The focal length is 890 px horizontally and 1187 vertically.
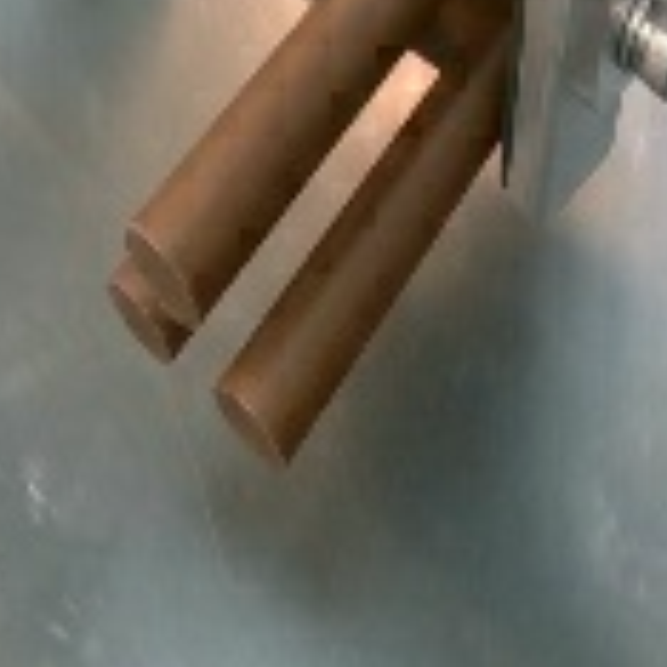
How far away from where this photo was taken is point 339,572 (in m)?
0.150

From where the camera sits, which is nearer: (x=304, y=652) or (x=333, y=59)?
(x=333, y=59)

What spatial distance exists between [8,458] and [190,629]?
43 mm

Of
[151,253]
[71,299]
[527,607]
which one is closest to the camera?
[151,253]

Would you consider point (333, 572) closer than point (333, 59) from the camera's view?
No

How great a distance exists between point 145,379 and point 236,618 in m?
0.039

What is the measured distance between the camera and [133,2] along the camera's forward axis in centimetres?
21.0

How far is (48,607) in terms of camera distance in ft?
0.502

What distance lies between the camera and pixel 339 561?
151 mm

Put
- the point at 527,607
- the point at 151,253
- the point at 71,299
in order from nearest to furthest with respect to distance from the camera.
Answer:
1. the point at 151,253
2. the point at 527,607
3. the point at 71,299

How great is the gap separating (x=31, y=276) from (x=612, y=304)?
11.3 centimetres

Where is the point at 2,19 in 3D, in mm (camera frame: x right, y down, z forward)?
(-77, -56, 211)

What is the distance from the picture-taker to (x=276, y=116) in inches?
4.37

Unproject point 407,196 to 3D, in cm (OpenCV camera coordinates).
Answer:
(1.0, -1.4, 12.0)

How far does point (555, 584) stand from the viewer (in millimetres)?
145

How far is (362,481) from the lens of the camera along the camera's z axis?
15.6 cm

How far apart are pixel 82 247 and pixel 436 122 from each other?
0.286 feet

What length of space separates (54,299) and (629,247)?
0.112 meters

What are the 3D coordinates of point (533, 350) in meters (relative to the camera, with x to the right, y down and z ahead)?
(0.037, 0.002, 0.163)

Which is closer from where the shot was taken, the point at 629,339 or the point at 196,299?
the point at 196,299

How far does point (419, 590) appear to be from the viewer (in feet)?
0.484

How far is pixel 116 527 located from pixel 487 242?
0.257ft

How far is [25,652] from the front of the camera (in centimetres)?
15.0
